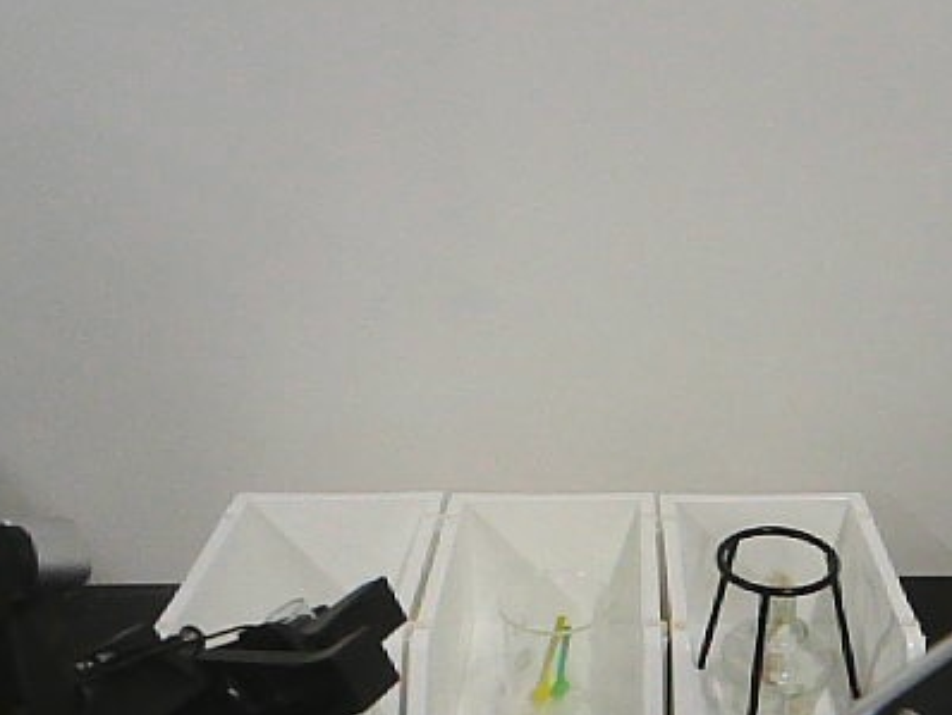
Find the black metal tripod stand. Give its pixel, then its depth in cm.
(725, 553), 88.7 cm
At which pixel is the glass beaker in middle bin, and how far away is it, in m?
(532, 618), 0.902 m
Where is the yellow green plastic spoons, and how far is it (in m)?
(553, 682), 0.822 m
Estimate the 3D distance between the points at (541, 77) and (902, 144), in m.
0.262
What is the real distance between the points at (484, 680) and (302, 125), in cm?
41.8
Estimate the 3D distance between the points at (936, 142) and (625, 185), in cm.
22.5
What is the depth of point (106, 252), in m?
0.874
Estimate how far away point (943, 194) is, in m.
0.859
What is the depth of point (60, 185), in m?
0.850
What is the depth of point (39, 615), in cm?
35.4
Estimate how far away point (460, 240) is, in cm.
86.6
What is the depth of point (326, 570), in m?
0.901
